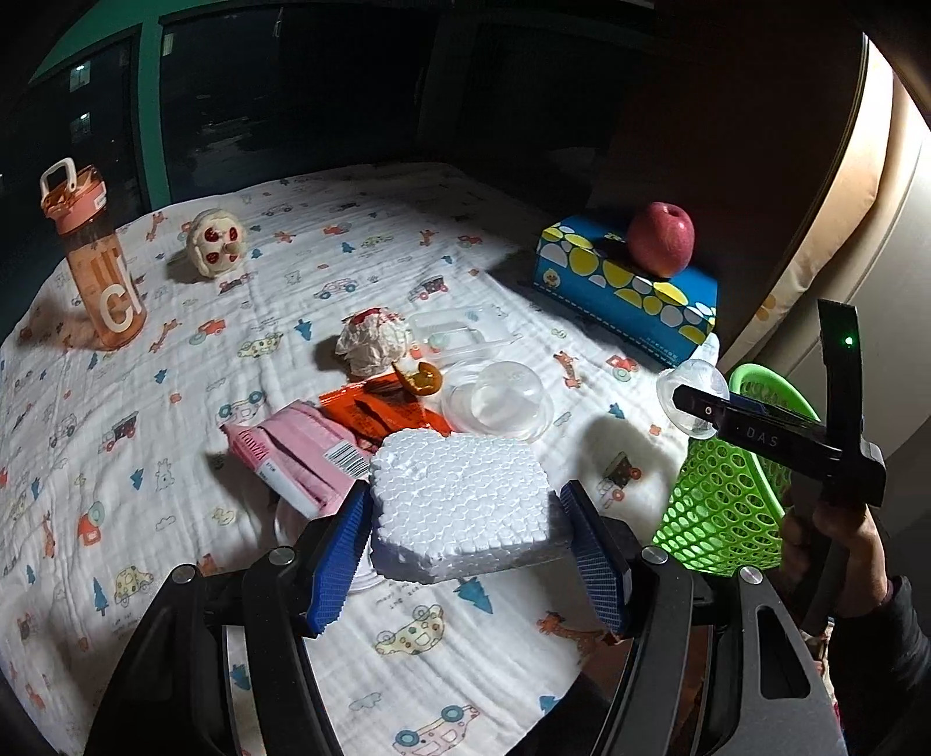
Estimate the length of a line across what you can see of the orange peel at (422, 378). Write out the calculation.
Physical size: about 3.4 cm
Edge pixels: (398, 381), (442, 377)
Size in pixels = sqrt((442 - 398)^2 + (381 - 377)^2) = 44 px
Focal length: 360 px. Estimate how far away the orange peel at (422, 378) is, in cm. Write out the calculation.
Depth = focal length * physical size / size in pixels = 360 * 3.4 / 44 = 27.8 cm
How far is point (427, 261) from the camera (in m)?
0.434
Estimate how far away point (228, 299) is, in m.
0.338
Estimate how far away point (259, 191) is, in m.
0.480
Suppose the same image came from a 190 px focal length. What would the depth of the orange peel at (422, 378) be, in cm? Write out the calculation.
Depth = focal length * physical size / size in pixels = 190 * 3.4 / 44 = 14.7 cm
